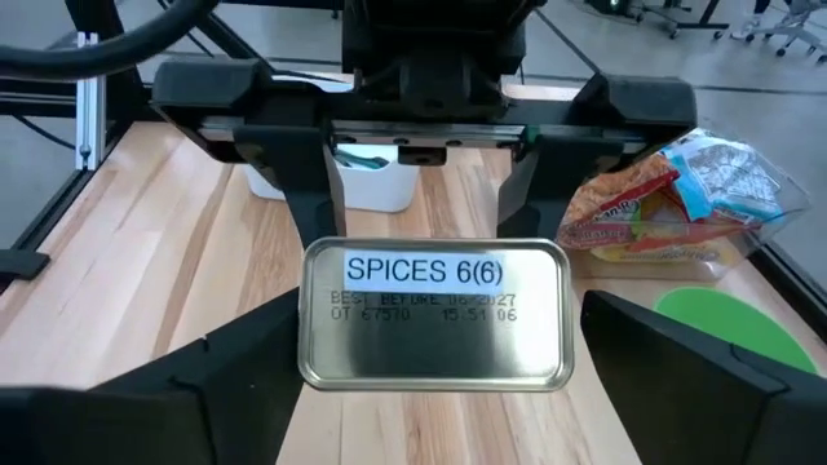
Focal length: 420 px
**Question:** open gripper how much for the metal tin?
1) 1 cm
2) 3 cm
3) 2 cm
4) 7 cm
**Answer:** 2)

